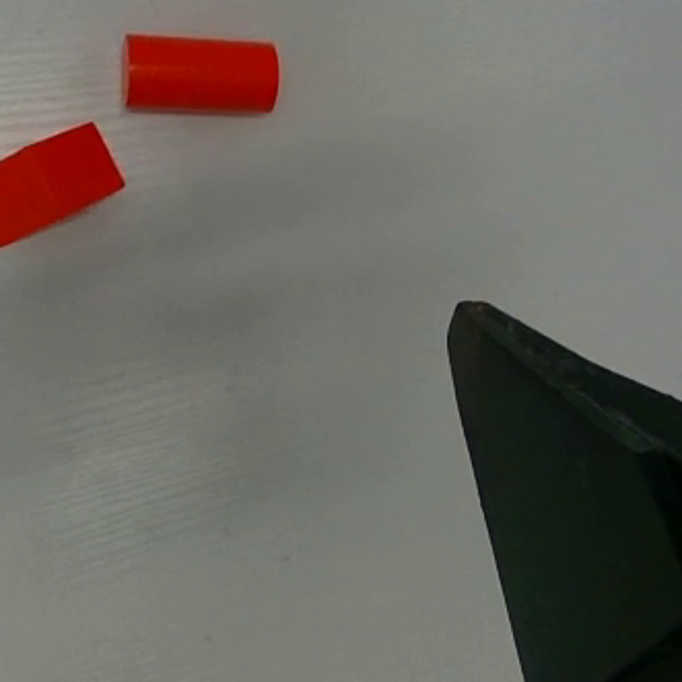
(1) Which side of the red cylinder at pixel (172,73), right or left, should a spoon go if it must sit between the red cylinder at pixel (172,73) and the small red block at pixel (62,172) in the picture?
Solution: Left
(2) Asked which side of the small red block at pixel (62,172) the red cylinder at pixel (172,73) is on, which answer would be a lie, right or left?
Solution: Left
